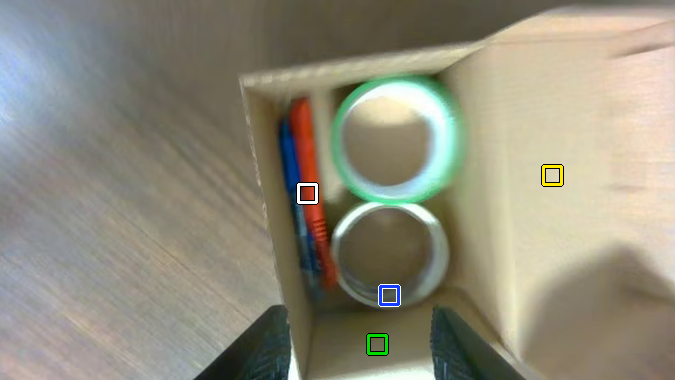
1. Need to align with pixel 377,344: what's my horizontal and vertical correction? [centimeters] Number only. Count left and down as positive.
-1.0, +14.6
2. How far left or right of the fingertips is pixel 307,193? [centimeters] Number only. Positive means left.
+4.5
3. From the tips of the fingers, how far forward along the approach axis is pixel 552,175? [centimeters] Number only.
15.6
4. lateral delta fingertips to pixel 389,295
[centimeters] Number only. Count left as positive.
-2.3
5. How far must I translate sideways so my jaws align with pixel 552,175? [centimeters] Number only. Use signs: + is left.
-12.4
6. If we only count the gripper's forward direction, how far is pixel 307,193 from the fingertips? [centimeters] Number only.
20.3
